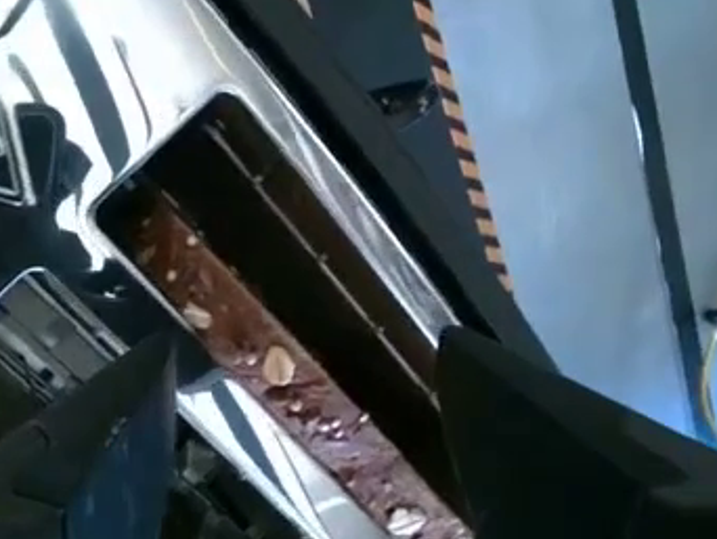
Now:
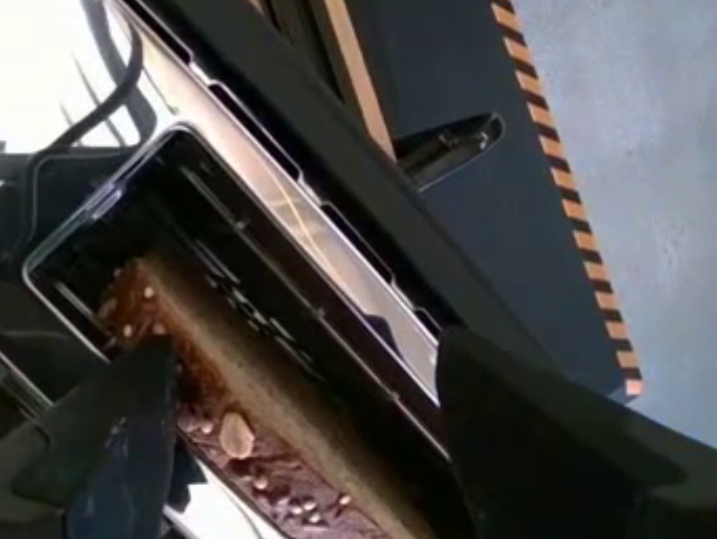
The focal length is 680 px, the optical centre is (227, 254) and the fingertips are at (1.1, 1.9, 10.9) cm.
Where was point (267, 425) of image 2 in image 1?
[302, 357]
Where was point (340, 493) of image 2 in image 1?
[360, 413]
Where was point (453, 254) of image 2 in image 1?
[442, 210]
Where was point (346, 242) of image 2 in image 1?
[356, 191]
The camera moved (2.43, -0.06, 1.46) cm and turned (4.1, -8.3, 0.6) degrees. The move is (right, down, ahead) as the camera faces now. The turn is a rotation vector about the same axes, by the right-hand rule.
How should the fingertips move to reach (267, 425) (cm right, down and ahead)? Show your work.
Same point in image 1: (302, 357)
Lens distortion: small
With the camera's turn undone = (302, 357) rotated by (-4.1, 8.3, -0.6) degrees = (407, 410)
Parallax in x = 407 − 267 = 140 px
Pixels from centre = 407 − 227 = 180 px
Depth = (focal length × move right − pixels from centre × move ahead) / parallax = (680 × 2.43 − 180 × 1.46) / 140 = (1652.4 − 262.8) / 140 = 1389.6 / 140 = 9.9 cm
Right of the camera = (x − centre x) × depth / focal length = (267 − 227) × 9.9 / 680 = 0.6 cm
Down from the camera = (y − centre y) × depth / focal length = (425 − 254) × 9.9 / 680 = 2.5 cm
From the fingertips = (right, down, depth) − fingertips = (0.6, 2.5, 9.9) − (1.1, 1.9, 10.9) = (-0.5, 0.6, -1.0) cm
If I closed now, would that point be between the fingertips? yes
